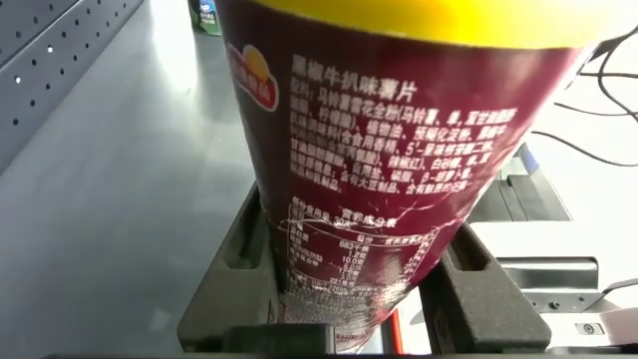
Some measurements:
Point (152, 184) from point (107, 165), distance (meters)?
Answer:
0.045 meters
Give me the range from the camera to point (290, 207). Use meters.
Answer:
0.066 meters
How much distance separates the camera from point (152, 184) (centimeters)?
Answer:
25.8 centimeters
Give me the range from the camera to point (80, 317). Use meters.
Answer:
0.195 meters
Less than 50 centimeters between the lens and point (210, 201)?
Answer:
yep
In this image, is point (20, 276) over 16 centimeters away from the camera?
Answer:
yep
